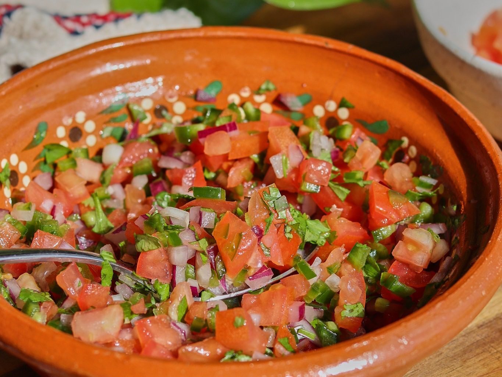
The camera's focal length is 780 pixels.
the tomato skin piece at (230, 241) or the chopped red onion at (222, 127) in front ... The tomato skin piece.
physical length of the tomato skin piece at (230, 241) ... 21 mm.
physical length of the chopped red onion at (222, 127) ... 17 mm.
